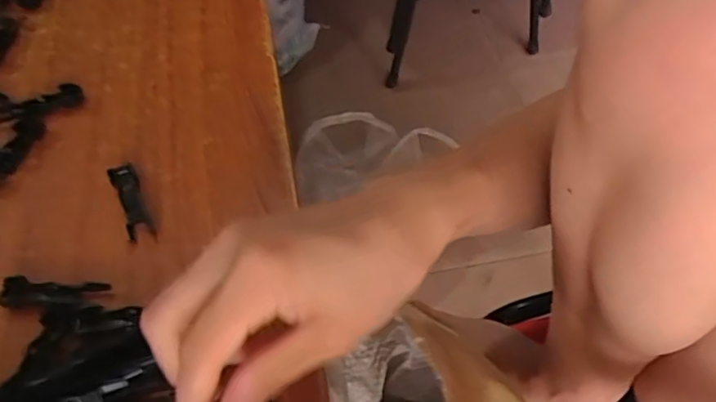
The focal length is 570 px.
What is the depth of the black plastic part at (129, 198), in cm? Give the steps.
Endpoints: (129, 162), (154, 238)
Physical span: about 4.6 cm
Apparent span = sqrt((154 - 129)^2 + (238 - 162)^2) = 80 px
Depth = focal length * physical span / apparent span = 570 * 4.6 / 80 = 32.8 cm
